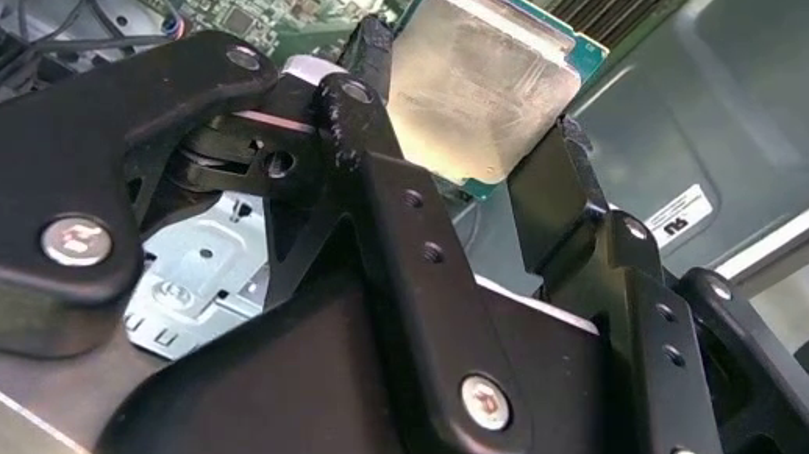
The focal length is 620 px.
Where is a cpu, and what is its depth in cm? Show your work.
Pixel: (480, 86)
Edge pixels: (395, 36), (548, 128)
Span in the image = √((548 − 395)² + (128 − 36)²) = 179 px
True span ≈ 4.2 cm
Depth = focal length × true span / span in the image = 620 × 4.2 / 179 = 14.5 cm
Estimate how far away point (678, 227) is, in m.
0.230
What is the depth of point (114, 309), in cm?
6.0
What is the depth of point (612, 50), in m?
0.312
